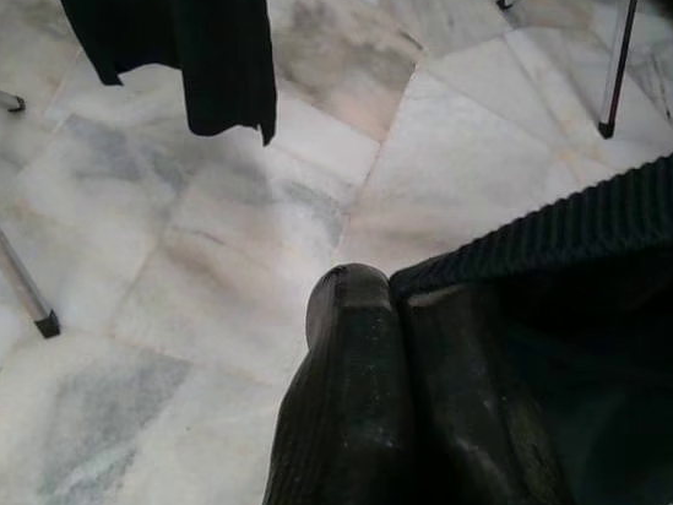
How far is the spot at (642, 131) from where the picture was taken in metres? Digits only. 1.029
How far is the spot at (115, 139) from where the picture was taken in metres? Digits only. 0.900
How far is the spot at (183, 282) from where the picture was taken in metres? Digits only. 0.792
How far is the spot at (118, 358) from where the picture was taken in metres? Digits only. 0.732
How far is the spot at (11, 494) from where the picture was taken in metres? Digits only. 0.648
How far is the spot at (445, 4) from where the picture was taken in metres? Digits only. 1.158
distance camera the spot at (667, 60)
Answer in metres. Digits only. 1.142
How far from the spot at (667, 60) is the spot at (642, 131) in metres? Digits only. 0.264
